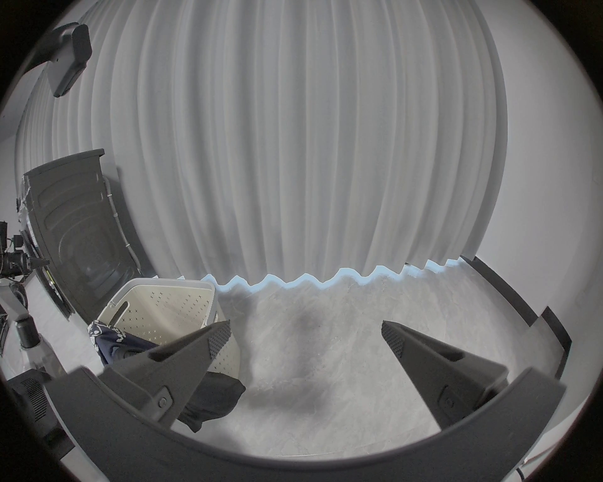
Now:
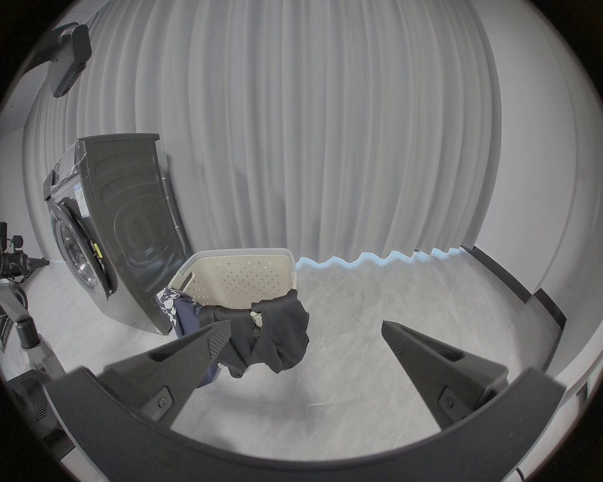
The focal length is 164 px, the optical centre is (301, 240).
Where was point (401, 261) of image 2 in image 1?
[387, 278]
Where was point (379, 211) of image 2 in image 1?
[357, 221]
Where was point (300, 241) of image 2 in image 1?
[262, 256]
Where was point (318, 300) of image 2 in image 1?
[276, 330]
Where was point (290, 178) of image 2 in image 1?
[239, 185]
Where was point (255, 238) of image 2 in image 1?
[209, 254]
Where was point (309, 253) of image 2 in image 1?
[275, 269]
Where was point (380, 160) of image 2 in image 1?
[355, 157]
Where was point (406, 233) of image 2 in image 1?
[394, 246]
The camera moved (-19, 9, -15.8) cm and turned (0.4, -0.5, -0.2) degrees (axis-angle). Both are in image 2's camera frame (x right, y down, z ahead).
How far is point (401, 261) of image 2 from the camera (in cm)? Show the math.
Same point in image 1: (387, 278)
Lens distortion: too large to triangulate
Depth ≈ 107.5 cm
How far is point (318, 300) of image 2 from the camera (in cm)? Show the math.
Same point in image 1: (276, 330)
Lens distortion: too large to triangulate
Depth ≈ 80.6 cm
